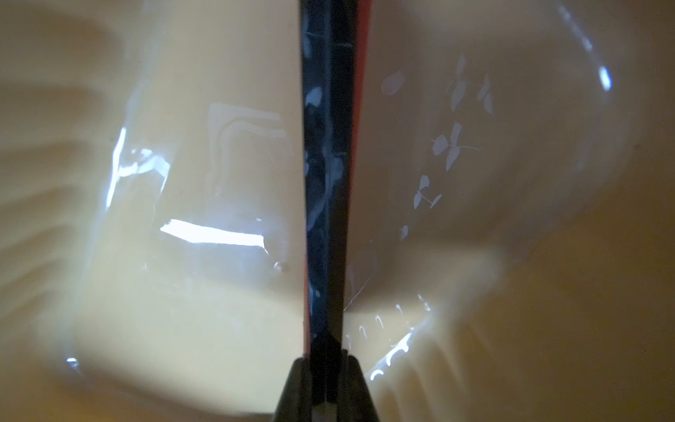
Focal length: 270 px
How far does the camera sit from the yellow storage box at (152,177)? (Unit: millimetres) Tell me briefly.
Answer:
Around 86 mm.
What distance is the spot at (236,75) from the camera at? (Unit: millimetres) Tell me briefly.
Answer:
Maybe 74 mm.
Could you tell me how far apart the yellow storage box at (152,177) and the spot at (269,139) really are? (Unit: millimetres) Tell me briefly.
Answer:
~43 mm
